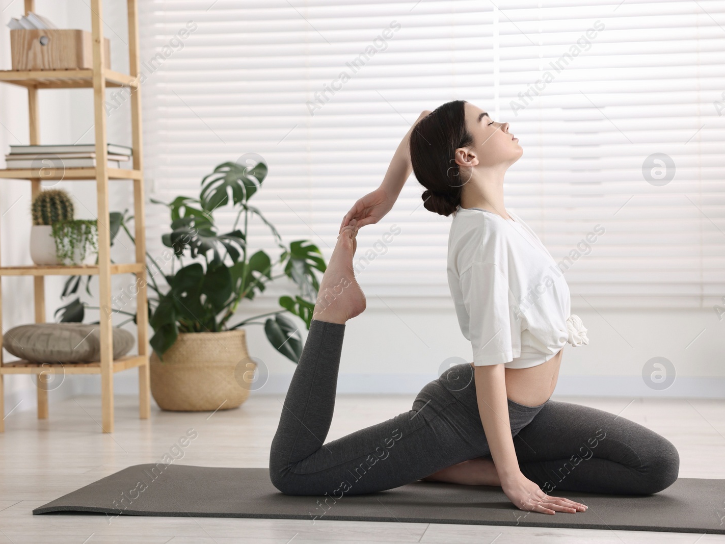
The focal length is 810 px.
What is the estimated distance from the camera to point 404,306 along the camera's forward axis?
3.31 metres

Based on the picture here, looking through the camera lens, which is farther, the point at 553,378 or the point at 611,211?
the point at 611,211

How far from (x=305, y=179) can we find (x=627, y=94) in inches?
52.2

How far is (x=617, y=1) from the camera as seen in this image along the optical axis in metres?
3.14

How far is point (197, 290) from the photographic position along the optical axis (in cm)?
289

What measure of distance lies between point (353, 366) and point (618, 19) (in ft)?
5.68

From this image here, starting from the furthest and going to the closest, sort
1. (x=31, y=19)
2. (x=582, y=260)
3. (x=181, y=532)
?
(x=582, y=260) > (x=31, y=19) > (x=181, y=532)

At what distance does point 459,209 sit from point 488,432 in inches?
17.5

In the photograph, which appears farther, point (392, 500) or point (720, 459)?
point (720, 459)

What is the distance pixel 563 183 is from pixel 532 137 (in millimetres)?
221

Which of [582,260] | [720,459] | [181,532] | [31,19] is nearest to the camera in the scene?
[181,532]

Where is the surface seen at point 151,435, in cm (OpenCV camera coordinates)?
(-67, 52, 254)

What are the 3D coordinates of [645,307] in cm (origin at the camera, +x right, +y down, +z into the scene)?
(110, 14, 315)

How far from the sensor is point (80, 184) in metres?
3.43

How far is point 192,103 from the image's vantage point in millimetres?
3441

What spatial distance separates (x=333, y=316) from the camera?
5.44 ft

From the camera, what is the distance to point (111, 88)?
3.44 m

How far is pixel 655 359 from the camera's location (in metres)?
3.14

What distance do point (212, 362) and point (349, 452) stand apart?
1.44 meters

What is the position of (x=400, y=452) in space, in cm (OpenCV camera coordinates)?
(8, 36, 160)

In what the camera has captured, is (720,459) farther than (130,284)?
No

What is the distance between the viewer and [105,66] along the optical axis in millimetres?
2700

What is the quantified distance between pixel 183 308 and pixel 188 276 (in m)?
0.13
